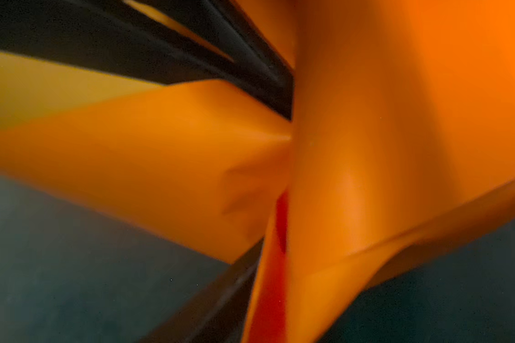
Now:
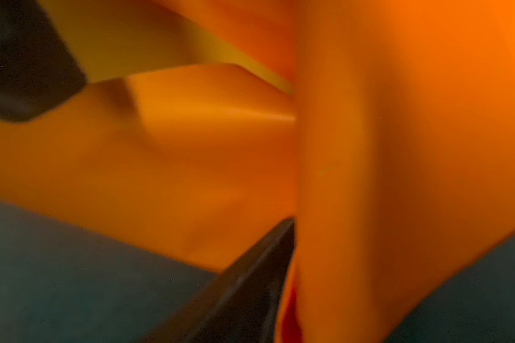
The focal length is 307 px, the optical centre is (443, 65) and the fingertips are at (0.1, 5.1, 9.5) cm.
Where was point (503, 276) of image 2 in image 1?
[504, 273]
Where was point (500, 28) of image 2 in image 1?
[491, 43]
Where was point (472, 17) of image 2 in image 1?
[465, 34]
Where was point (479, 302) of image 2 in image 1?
[479, 298]
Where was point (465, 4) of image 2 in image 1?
[459, 23]
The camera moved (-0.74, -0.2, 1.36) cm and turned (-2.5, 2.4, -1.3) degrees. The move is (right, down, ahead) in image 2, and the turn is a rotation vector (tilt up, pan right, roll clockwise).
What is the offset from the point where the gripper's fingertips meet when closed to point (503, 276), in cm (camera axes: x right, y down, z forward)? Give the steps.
Same point in image 1: (504, 273)
Lens distortion: small
Without the rotation = (504, 273) rotated by (2.5, -2.4, 1.3) degrees = (485, 254)
Parallax in y = 254 - 276 = -22 px
Pixels from centre = 254 - 65 = 189 px
Depth = (focal length × move down - pixels from centre × move ahead) / parallax = (307 × (-0.2) - 189 × 1.36) / (-22) = (-61.4 - 257.04) / (-22) = -318.44 / (-22) = 14.5 cm
Right of the camera ≈ 2.9 cm
Down from the camera ≈ 9.3 cm
From the fingertips = (right, down, depth) - fingertips = (2.9, 9.3, 14.5) - (0.1, 5.1, 9.5) = (2.8, 4.2, 5.0) cm
If I closed now, would that point be between the fingertips? no
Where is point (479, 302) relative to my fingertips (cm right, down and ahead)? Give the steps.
Same point in image 1: (479, 298)
Lens distortion: small
Without the rotation = (479, 298) rotated by (2.5, -2.4, 1.3) degrees = (460, 277)
Parallax in y = 277 - 302 = -25 px
Pixels from centre = 277 - 65 = 212 px
Depth = (focal length × move down - pixels from centre × move ahead) / parallax = (307 × (-0.2) - 212 × 1.36) / (-25) = (-61.4 - 288.32) / (-25) = -349.72 / (-25) = 14.0 cm
Right of the camera ≈ 1.6 cm
Down from the camera ≈ 10.1 cm
From the fingertips = (right, down, depth) - fingertips = (1.6, 10.1, 14.0) - (0.1, 5.1, 9.5) = (1.5, 5.0, 4.5) cm
If I closed now, would that point be between the fingertips? no
